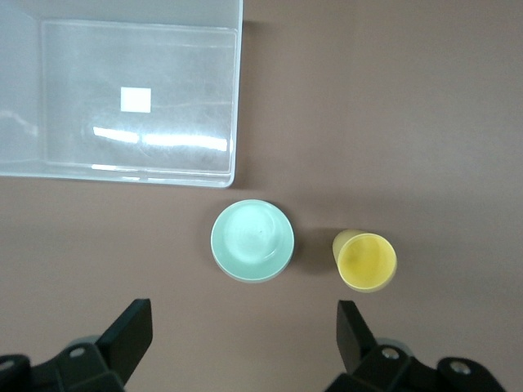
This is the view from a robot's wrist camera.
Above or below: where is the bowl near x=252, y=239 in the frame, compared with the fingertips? Above.
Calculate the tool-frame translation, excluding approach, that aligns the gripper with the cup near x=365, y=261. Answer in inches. Right: 6.5 in, then down: 2.4 in.
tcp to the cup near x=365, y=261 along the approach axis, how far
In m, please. 0.312 m.
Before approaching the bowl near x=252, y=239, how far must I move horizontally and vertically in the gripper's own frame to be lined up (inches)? Left: 0.3 in, then down: 1.2 in.
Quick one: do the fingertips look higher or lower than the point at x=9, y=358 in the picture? Higher.
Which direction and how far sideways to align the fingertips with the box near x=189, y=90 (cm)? Left: 10.3 cm.
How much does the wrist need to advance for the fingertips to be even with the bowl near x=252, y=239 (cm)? 32.9 cm.
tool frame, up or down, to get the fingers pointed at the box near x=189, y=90 Up.
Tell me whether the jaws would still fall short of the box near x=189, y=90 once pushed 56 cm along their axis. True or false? False.
